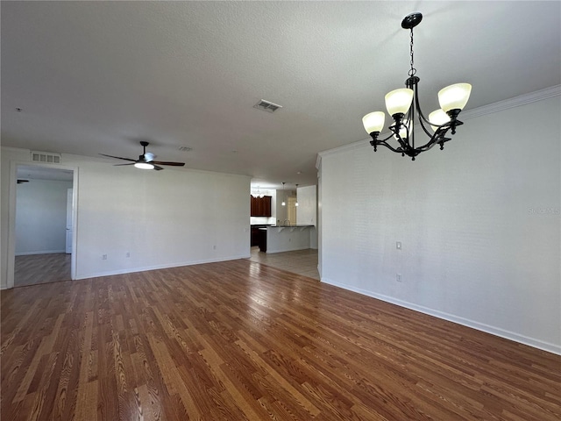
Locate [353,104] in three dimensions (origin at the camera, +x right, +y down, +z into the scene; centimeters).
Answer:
(87, -126, 275)

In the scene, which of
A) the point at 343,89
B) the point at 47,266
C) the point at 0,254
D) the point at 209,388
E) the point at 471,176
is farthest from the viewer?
the point at 47,266

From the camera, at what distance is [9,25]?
160cm

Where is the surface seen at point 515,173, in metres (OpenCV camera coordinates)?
(2.70, -0.43, 2.65)

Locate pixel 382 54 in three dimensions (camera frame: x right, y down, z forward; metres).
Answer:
(0.84, -1.28, 1.90)

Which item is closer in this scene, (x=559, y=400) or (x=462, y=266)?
(x=559, y=400)

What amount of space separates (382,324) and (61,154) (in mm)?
6847

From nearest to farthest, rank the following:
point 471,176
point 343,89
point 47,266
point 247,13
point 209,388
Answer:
point 247,13, point 209,388, point 343,89, point 471,176, point 47,266

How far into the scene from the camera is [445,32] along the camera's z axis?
1.67 m

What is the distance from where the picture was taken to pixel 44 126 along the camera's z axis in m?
3.40

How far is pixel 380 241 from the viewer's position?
3.90m

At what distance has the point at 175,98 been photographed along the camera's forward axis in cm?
259

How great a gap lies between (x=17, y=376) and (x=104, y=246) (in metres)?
3.95

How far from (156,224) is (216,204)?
174cm

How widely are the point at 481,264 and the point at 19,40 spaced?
16.3 feet

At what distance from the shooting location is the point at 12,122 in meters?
3.22

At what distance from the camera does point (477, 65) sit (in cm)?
204

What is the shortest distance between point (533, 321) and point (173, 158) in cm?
643

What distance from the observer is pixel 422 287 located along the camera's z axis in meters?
3.38

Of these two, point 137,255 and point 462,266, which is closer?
point 462,266

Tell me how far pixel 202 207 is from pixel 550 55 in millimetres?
6869

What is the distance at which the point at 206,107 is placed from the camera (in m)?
2.81
